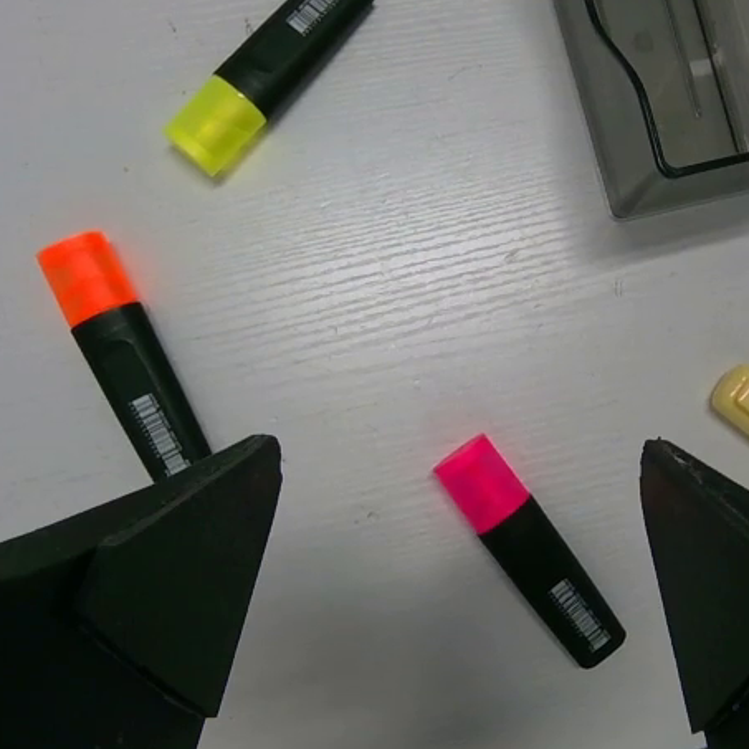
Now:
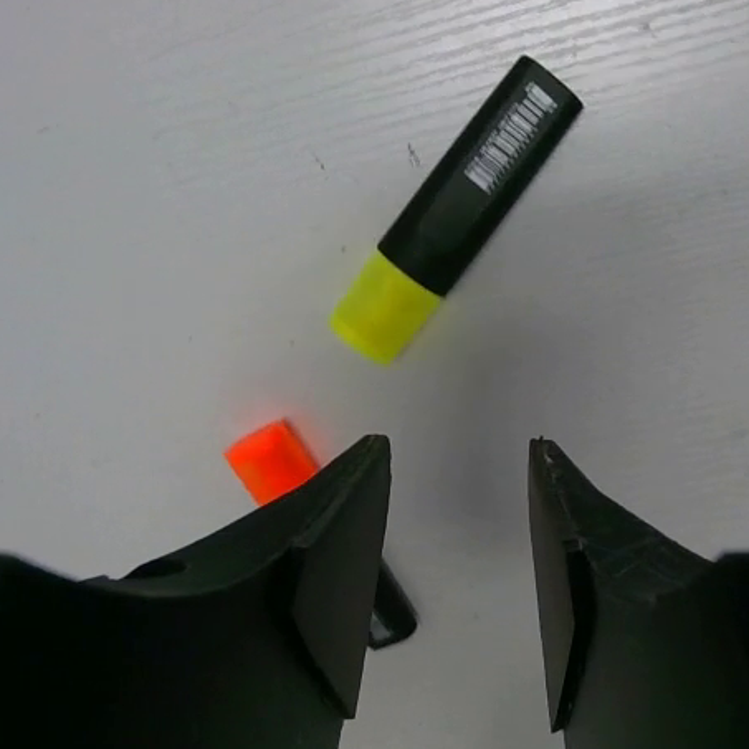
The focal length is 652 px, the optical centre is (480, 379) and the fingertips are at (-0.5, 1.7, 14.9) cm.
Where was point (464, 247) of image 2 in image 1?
[285, 79]
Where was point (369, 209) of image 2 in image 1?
[208, 60]
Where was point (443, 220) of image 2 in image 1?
[269, 54]
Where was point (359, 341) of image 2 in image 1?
[190, 145]
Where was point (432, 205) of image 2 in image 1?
[260, 42]
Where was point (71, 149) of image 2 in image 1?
out of view
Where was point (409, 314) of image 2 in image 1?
[238, 130]
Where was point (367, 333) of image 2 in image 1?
[202, 141]
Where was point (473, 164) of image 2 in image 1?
[293, 15]
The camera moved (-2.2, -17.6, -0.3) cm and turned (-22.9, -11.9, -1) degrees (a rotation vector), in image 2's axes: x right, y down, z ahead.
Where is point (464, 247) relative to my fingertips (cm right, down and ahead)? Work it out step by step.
In image 1: (285, 79)
Lens distortion: small
Corrected for the turn = (285, 79) rotated by (22.9, 11.9, 1) degrees = (397, -311)
Parallax in y = -311 - 247 = -558 px
Pixels from centre = -311 - 379 = -690 px
Depth = (focal length · move down - pixels from centre · move ahead) / parallax = (652 · (-17.6) - (-690) · (-0.3)) / (-558) = (-11475.2 - 207) / (-558) = -11682.2 / (-558) = 20.9 cm
Right of the camera = (x - centre x) · depth / focal length = (464 - 480) · 20.9 / 652 = -0.5 cm
Down from the camera = (y - centre y) · depth / focal length = (247 - 379) · 20.9 / 652 = -4.2 cm
From the fingertips = (right, down, depth) - fingertips = (-0.5, -4.2, 20.9) - (-0.5, 1.7, 14.9) = (0.0, -5.9, 6.0) cm
Is that point where the fingertips would close? no
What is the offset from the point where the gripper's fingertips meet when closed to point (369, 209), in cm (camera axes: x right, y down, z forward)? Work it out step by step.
In image 1: (208, 60)
Lens distortion: small
Corrected for the turn = (208, 60) rotated by (22.9, 11.9, 1) degrees = (302, -328)
Parallax in y = -328 - 209 = -537 px
Pixels from centre = -328 - 379 = -707 px
Depth = (focal length · move down - pixels from centre · move ahead) / parallax = (652 · (-17.6) - (-707) · (-0.3)) / (-537) = (-11475.2 - 212.1) / (-537) = -11687.3 / (-537) = 21.8 cm
Right of the camera = (x - centre x) · depth / focal length = (369 - 480) · 21.8 / 652 = -3.7 cm
Down from the camera = (y - centre y) · depth / focal length = (209 - 379) · 21.8 / 652 = -5.7 cm
From the fingertips = (right, down, depth) - fingertips = (-3.7, -5.7, 21.8) - (-0.5, 1.7, 14.9) = (-3.2, -7.4, 6.9) cm
Is that point where the fingertips would close? no
